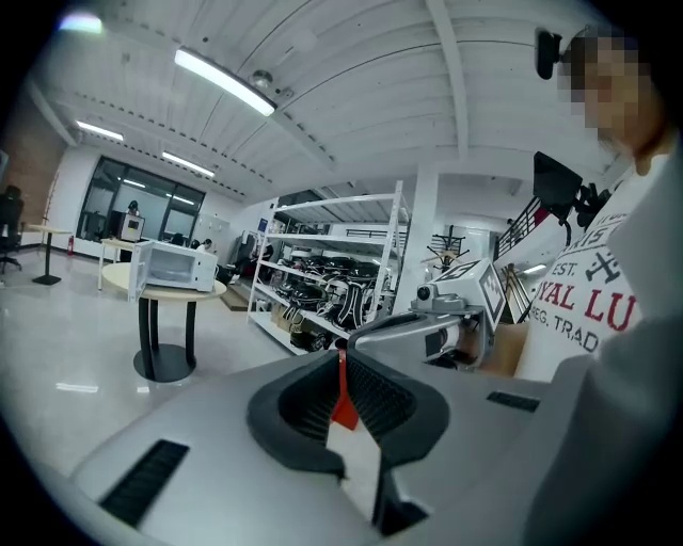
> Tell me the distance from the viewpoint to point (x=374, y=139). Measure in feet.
Approx. 6.1 feet
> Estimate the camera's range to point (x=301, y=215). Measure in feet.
Approx. 8.4 feet
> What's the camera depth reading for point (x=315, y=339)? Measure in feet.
Approx. 6.0 feet
